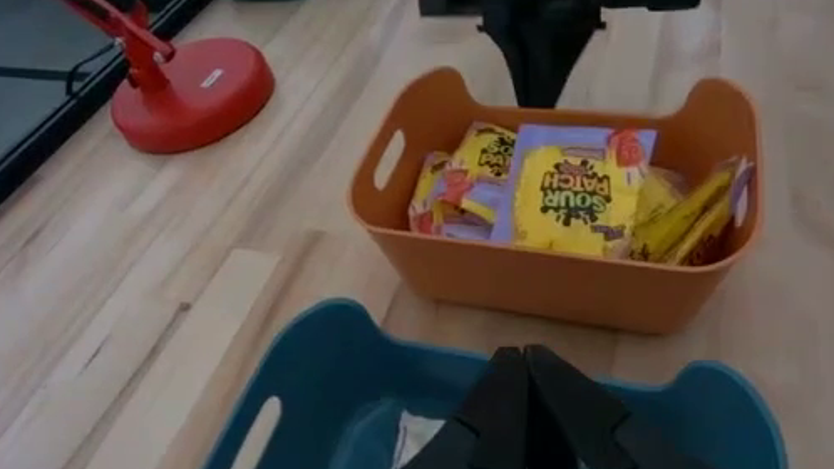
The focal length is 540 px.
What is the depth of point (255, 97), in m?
0.49
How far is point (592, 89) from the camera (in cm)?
44.1
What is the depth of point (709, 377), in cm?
20.7
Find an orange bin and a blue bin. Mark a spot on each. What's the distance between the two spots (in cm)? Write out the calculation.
Orange bin: at (625, 295), depth ≈ 26.8 cm
Blue bin: at (347, 376), depth ≈ 27.2 cm
Offset across the image ≈ 14.4 cm
Depth offset = 27.2 - 26.8 = 0.4 cm
Distance = √(offset across the image² + depth offset²) = √(14.4² + 0.4²) = 14.4 cm
